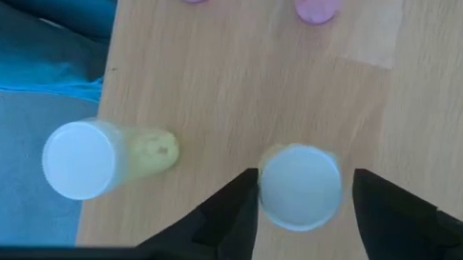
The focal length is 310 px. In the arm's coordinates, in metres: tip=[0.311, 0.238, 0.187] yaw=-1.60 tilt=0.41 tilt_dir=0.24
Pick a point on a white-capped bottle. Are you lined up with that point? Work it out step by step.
White-capped bottle: at (300, 187)
Going straight down, the gripper lands at: (306, 179)
Gap right in the image ≈ -0.001 m
Gap up in the image ≈ 0.000 m
Image right, in the arm's axes = (cos(yaw), sin(yaw)) = (cos(-1.60), sin(-1.60)) = (-0.029, -1.000)
Image up, in the arm's axes = (-sin(yaw), cos(yaw)) = (1.000, -0.029)
Move = gap right * image right + gap up * image up = -0.001 * (-0.029, -1.000) + 0.000 * (1.000, -0.029) = (0.000, 0.001) m
New position = tip + move = (0.311, 0.238) + (0.000, 0.001) = (0.311, 0.239) m
Distance to move = sqrt(0.000^2 + 0.001^2) = 0.001 m
Lined up (within 0.02 m)? 0.001 < 0.02, so yes
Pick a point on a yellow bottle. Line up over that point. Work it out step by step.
Yellow bottle: at (93, 158)
Going straight down, the gripper lands at: (306, 179)
Gap right in the image ≈ -0.067 m
Gap up in the image ≈ 0.007 m
Image right, in the arm's axes = (cos(yaw), sin(yaw)) = (cos(-1.60), sin(-1.60)) = (-0.029, -1.000)
Image up, in the arm's axes = (-sin(yaw), cos(yaw)) = (1.000, -0.029)
Move = gap right * image right + gap up * image up = -0.067 * (-0.029, -1.000) + 0.007 * (1.000, -0.029) = (0.009, 0.067) m
New position = tip + move = (0.311, 0.238) + (0.009, 0.067) = (0.320, 0.305) m
Distance to move = sqrt(0.009^2 + 0.067^2) = 0.068 m
Lined up before moving (within 0.02 m)? 0.068 >= 0.02, so no
